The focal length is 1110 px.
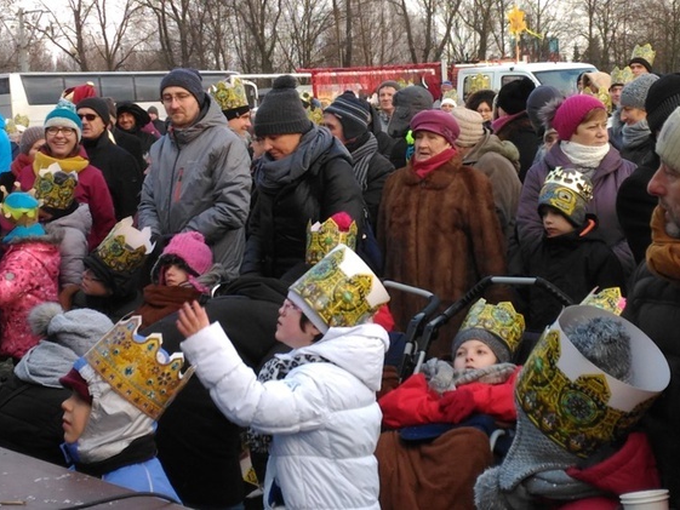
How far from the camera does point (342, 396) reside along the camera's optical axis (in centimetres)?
371

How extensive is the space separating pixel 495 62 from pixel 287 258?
21.3 metres

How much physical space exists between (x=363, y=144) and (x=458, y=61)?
3663 cm

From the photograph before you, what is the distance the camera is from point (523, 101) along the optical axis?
29.1ft

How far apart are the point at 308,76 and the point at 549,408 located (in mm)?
31475

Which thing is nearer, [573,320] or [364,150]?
[573,320]

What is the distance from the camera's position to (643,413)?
3038mm

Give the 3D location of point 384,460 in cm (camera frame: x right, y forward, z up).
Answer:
(17, 427, -79)

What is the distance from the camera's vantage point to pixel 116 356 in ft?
12.9

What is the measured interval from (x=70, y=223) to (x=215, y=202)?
111 cm

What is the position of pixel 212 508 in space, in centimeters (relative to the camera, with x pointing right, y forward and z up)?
(-55, 484, -110)

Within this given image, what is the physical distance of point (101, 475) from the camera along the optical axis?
3.96 m

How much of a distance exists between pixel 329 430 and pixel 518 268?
2.50 meters

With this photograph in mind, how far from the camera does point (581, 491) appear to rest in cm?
311

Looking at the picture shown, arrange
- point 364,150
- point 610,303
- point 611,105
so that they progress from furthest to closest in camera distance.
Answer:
point 611,105, point 364,150, point 610,303

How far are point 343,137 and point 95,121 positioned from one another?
208cm

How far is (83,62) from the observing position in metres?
38.0

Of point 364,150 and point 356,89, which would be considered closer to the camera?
point 364,150

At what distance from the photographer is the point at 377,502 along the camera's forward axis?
387cm

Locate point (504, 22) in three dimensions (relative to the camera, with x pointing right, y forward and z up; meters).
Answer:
(6.44, 43.49, 9.09)

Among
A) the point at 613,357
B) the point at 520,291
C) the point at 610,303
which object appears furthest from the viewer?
the point at 520,291

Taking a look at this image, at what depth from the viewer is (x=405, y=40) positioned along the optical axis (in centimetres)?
4823

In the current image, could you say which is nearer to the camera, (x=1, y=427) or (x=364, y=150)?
(x=1, y=427)
